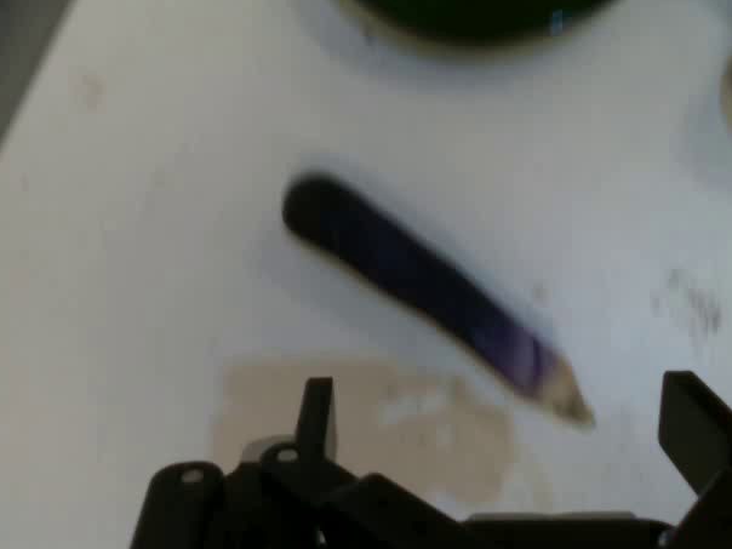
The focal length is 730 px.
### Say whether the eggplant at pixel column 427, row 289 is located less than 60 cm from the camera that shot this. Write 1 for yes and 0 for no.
1

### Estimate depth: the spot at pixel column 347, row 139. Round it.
44 cm

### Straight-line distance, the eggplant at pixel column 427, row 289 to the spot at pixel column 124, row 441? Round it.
21 cm

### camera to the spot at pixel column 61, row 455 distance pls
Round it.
45 cm

